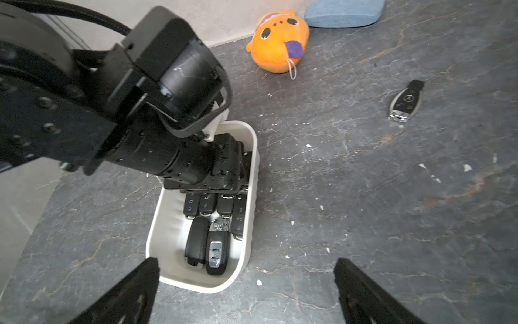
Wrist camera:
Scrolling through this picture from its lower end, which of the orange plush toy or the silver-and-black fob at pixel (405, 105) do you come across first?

the silver-and-black fob

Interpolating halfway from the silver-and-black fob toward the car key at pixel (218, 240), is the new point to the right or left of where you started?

left

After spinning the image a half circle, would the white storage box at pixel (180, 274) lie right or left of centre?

right

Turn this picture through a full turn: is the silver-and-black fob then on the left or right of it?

right

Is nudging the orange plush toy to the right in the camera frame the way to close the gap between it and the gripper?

no

